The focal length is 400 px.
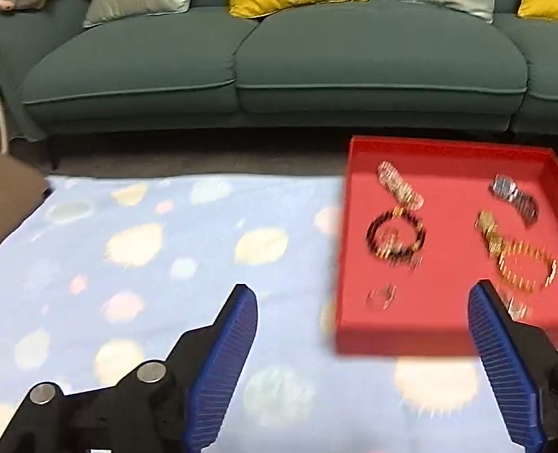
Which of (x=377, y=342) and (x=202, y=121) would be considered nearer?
(x=377, y=342)

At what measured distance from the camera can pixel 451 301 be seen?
12.63 inches

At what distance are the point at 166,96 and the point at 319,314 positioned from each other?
79.0cm

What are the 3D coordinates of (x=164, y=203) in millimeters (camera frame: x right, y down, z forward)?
(-134, -25, 454)

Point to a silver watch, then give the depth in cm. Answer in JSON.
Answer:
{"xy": [515, 197], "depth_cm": 39.6}

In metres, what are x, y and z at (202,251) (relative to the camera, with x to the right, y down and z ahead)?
(-0.076, 0.026, 0.397)

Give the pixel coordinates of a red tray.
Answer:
(460, 334)

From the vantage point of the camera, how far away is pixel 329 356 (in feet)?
0.988

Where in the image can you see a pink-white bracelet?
(398, 182)

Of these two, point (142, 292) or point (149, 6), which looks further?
point (149, 6)

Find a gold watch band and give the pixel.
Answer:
[488, 231]

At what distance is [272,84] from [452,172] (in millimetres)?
573

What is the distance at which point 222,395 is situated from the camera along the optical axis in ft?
0.291

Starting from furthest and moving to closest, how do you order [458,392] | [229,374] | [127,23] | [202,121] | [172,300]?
[127,23] > [202,121] > [172,300] > [458,392] > [229,374]

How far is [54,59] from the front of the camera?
1.007 m

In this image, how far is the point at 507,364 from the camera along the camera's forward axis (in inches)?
2.99

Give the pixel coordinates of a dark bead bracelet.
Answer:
[395,238]

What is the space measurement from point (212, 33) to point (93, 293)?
2.715 feet

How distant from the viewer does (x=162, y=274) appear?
379mm

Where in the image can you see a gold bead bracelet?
(525, 264)

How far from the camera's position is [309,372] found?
0.293 metres

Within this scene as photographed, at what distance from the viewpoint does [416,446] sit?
237mm

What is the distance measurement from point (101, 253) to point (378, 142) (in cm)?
32.7
